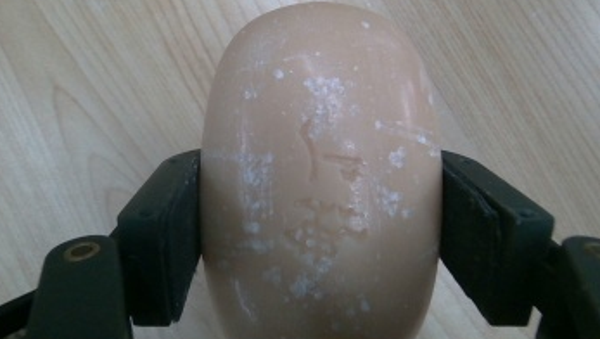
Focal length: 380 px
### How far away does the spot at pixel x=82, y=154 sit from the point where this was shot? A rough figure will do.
14 cm.

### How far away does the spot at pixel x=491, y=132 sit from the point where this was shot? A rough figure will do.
15 cm.

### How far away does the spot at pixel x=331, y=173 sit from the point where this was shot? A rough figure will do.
8 cm.

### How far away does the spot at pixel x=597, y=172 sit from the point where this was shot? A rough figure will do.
15 cm.

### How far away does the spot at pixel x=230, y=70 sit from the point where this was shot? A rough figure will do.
8 cm.

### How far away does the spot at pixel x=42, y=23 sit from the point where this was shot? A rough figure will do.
14 cm.

